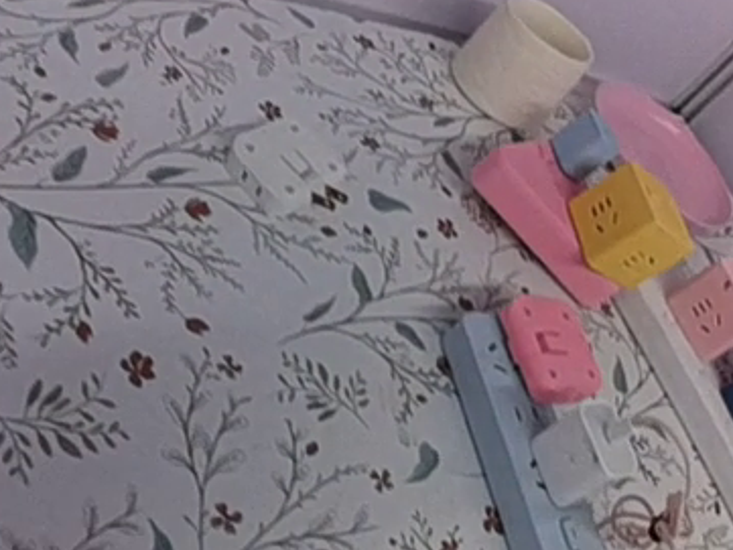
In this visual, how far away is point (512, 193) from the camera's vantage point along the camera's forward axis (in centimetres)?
45.9

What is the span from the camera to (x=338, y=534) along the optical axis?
0.998ft

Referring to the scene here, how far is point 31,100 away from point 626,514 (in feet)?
1.429

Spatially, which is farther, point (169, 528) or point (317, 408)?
point (317, 408)

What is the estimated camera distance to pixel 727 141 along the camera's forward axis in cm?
83.2

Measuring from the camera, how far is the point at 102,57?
0.410 meters

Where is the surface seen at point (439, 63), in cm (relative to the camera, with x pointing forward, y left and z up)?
(59.3, -6.2, 18.7)

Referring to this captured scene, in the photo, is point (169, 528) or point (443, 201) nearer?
point (169, 528)

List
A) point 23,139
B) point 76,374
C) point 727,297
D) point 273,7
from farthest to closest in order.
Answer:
point 273,7 > point 727,297 > point 23,139 > point 76,374

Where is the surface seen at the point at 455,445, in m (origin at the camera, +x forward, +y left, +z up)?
(0.365, -0.048, -0.092)

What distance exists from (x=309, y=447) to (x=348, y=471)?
0.022 metres

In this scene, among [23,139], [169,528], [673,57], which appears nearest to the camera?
[169,528]

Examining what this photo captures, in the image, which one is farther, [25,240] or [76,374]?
[25,240]

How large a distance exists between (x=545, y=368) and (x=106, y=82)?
312mm

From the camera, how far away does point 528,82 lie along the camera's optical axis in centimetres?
54.1

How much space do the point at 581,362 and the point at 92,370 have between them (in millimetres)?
264

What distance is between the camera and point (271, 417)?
325mm

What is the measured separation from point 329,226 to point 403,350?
8.8 cm

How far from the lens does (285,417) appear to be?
0.329m

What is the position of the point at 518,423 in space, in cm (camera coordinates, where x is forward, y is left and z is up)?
(35.7, -8.1, -7.9)

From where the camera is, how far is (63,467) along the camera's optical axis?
0.266 m

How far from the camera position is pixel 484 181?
46.5cm

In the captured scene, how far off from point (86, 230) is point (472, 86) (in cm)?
35.4
